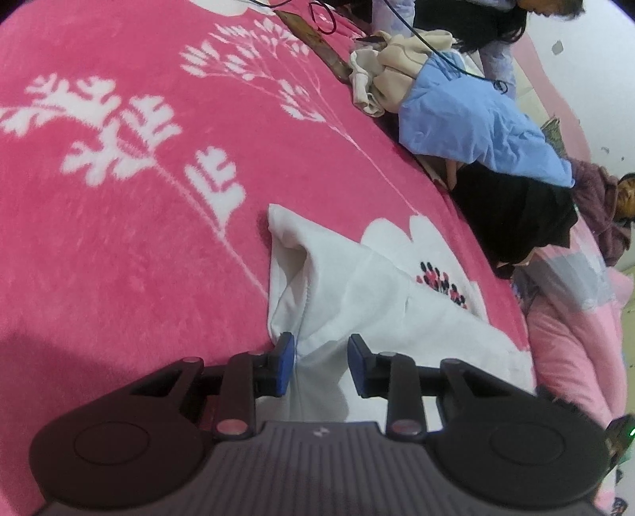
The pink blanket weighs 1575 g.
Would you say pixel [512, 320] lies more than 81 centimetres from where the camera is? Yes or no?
No.

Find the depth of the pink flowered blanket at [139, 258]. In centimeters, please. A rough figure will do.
11 centimetres.

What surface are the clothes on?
They are on a pink blanket with white flower and leaf patterns.

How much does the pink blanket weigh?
1575 g

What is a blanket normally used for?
It is normally used to keep people warm, especially in bed.

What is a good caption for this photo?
A gripper reaches toward a piece of cloth on a bed-like surface, with a pile of clothes nearby.

